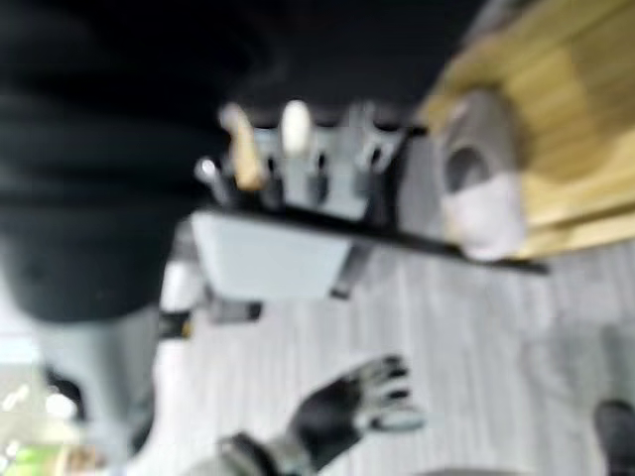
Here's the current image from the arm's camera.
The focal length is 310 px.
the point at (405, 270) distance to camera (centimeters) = 96.8
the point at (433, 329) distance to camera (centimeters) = 87.5
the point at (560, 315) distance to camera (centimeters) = 64.8
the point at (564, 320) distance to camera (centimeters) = 64.1
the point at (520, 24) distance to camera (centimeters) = 35.7
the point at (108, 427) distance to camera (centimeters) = 19.2
